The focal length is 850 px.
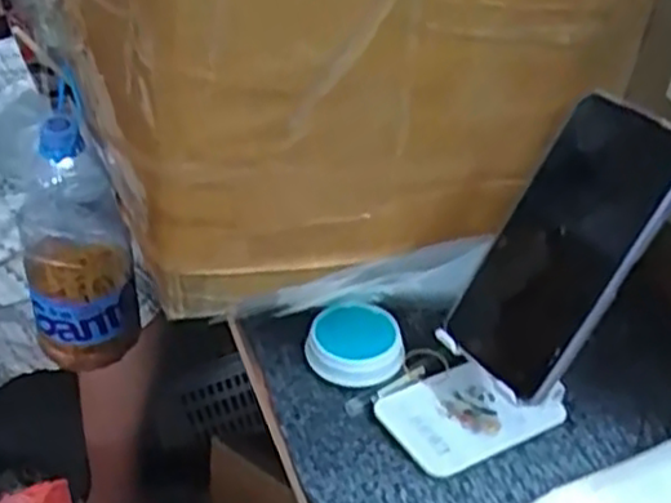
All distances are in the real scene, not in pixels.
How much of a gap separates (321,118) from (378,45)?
52 mm

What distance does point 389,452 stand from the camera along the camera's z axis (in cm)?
49.9

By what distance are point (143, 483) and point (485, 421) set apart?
0.83 meters

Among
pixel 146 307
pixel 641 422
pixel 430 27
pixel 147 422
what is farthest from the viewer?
pixel 147 422

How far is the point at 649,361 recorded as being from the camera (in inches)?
23.05

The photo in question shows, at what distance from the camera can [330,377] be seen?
53.4cm

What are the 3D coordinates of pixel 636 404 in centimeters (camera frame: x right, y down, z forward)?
(19.0, 9.7, 55.3)

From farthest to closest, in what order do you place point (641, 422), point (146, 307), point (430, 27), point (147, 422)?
point (147, 422), point (146, 307), point (641, 422), point (430, 27)

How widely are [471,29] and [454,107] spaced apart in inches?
1.90

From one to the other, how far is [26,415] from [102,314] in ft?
1.94

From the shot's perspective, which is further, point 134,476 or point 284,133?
point 134,476

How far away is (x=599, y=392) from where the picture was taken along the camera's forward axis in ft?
1.81

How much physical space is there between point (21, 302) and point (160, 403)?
0.30 meters

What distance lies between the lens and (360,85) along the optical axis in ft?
1.62

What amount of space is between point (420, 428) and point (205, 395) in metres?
0.77

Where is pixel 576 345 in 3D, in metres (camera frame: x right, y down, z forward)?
(0.126, 0.049, 0.456)

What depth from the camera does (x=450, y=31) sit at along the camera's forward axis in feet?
1.62

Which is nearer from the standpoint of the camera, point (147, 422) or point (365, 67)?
point (365, 67)

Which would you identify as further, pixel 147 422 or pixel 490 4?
pixel 147 422

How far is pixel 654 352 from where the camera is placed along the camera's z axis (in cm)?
59.4

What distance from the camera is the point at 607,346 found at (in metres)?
0.58

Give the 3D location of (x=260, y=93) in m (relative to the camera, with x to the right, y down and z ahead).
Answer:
(-0.045, -0.093, 0.502)

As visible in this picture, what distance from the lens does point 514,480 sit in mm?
490
